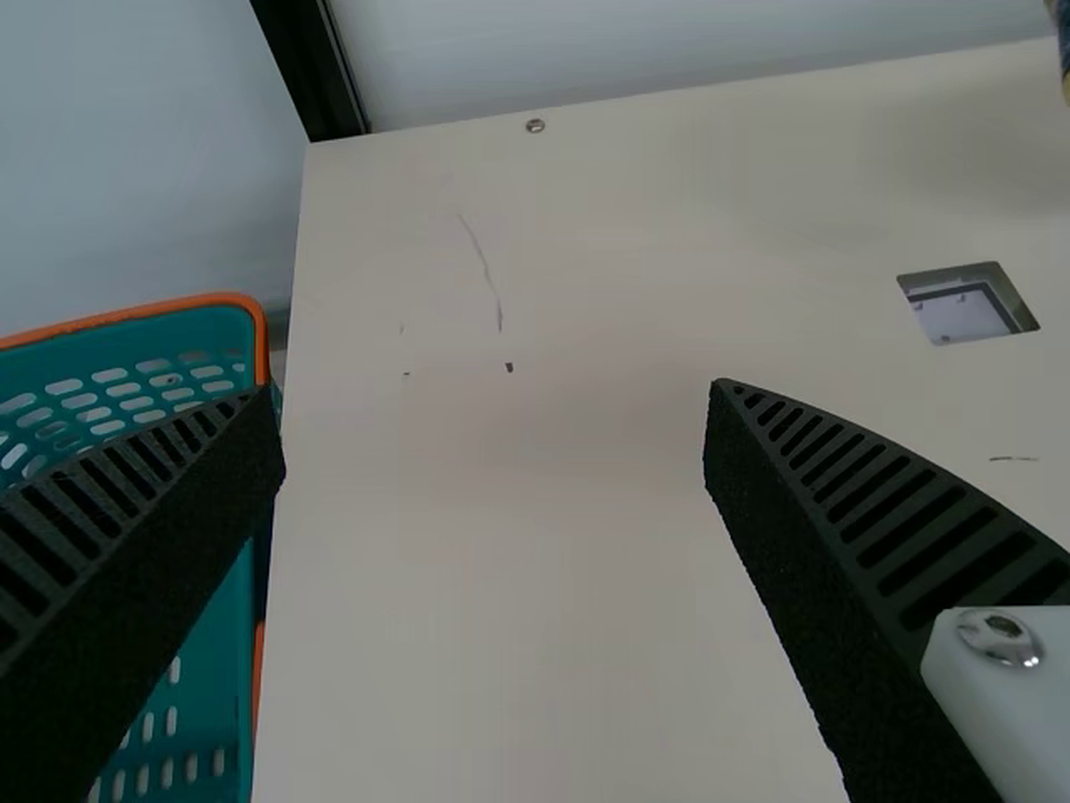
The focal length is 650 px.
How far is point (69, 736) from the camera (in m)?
0.071
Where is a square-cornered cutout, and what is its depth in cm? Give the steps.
Position in the image: (967, 301)
Opposite edges: (915, 311), (1021, 295)
Size in the image = √((1021 - 915)² + (311 - 295)²) = 107 px
Real size ≈ 6.1 cm
Distance = focal length × real size / size in the image = 650 × 6.1 / 107 = 37.1 cm
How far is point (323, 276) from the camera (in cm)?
40.8
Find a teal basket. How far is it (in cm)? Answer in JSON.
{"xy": [79, 388], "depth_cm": 49.5}
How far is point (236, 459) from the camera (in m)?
0.109
